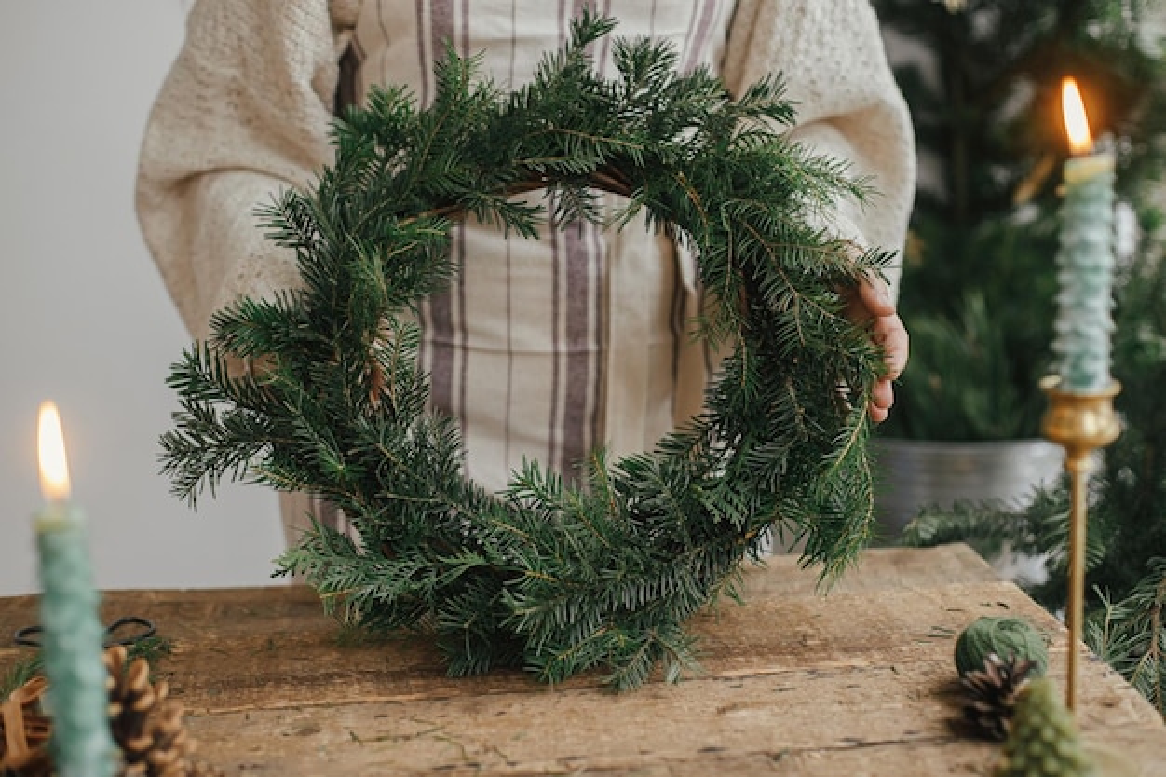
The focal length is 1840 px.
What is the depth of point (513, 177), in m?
1.181
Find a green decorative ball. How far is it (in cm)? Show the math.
Pixel: (1001, 643)
Edge pixels: (956, 643), (1043, 643)
Span in the image = 1043 - 956 = 87 px
Physical span ~ 5.2 cm
Distance from the camera = focal length * physical span / span in the image = 1840 * 5.2 / 87 = 110.0 cm
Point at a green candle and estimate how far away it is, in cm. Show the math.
Pixel: (1086, 258)
Edge pixels: (1071, 79), (1086, 392)
Span in the image = sqrt((1086 - 1071)**2 + (392 - 79)**2) = 313 px
Physical span ~ 15.2 cm
Distance from the camera = focal length * physical span / span in the image = 1840 * 15.2 / 313 = 89.4 cm
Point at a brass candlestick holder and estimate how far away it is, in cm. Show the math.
Pixel: (1079, 446)
Edge pixels: (1071, 707), (1083, 394)
Span in the image = sqrt((1083 - 1071)**2 + (707 - 394)**2) = 313 px
Physical span ~ 15.6 cm
Distance from the camera = focal length * physical span / span in the image = 1840 * 15.6 / 313 = 91.7 cm
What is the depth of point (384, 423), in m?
1.149
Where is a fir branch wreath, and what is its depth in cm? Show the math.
Pixel: (548, 528)
Edge pixels: (174, 489), (883, 254)
Span in the image = sqrt((883 - 174)**2 + (489 - 254)**2) = 747 px
Physical span ~ 46.9 cm
Distance from the camera = focal length * physical span / span in the image = 1840 * 46.9 / 747 = 115.5 cm
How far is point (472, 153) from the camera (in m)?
1.176
